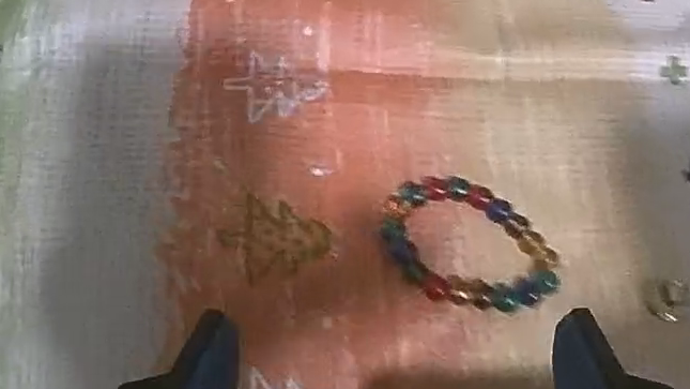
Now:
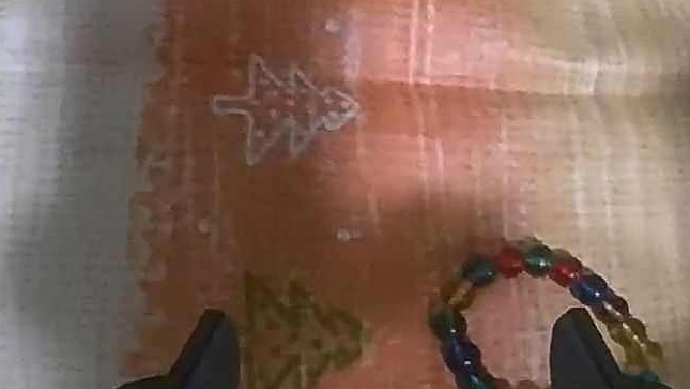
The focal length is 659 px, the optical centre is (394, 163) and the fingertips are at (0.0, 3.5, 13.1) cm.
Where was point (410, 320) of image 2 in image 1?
[366, 228]
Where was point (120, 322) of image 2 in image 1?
[156, 228]
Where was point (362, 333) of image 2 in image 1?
[330, 236]
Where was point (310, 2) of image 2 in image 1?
[293, 16]
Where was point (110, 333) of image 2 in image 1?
[148, 238]
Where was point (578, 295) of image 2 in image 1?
[490, 215]
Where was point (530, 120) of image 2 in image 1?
[452, 96]
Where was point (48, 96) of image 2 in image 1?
[102, 78]
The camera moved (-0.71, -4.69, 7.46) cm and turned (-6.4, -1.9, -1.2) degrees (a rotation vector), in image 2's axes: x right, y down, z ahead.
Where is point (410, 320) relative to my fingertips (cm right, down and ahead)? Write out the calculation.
Same point in image 1: (366, 228)
Lens distortion: small
With the camera's turn undone = (366, 228) rotated by (6.4, 1.9, 1.2) degrees = (387, 154)
Parallax in y = 154 - 320 = -166 px
Pixels from centre = 154 - 163 = -9 px
Depth = (focal length × move down - pixels from centre × move ahead) / parallax = (659 × (-4.69) - (-9) × 7.46) / (-166) = (-3090.71 - (-67.14)) / (-166) = -3023.57 / (-166) = 18.2 cm
Right of the camera = (x - centre x) × depth / focal length = (410 - 394) × 18.2 / 659 = 0.4 cm
Down from the camera = (y - centre y) × depth / focal length = (320 - 163) × 18.2 / 659 = 4.3 cm
Offset = (right, down, depth) - fingertips = (0.4, 4.3, 18.2) - (0.0, 3.5, 13.1) = (0.4, 0.8, 5.1) cm
Would the fingertips close on that exact spot? no
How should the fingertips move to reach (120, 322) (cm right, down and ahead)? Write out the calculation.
Same point in image 1: (156, 228)
Lens distortion: noticeable, but triangulation still works here
With the camera's turn undone = (156, 228) rotated by (6.4, 1.9, 1.2) degrees = (181, 149)
Parallax in y = 149 - 322 = -173 px
Pixels from centre = 149 - 163 = -14 px
Depth = (focal length × move down - pixels from centre × move ahead) / parallax = (659 × (-4.69) - (-14) × 7.46) / (-173) = (-3090.71 - (-104.44)) / (-173) = -2986.27 / (-173) = 17.3 cm
Right of the camera ≈ -7.8 cm
Down from the camera ≈ 4.5 cm
Offset = (right, down, depth) - fingertips = (-7.8, 4.5, 17.3) - (0.0, 3.5, 13.1) = (-7.8, 1.0, 4.2) cm
Would the fingertips close on that exact spot? no
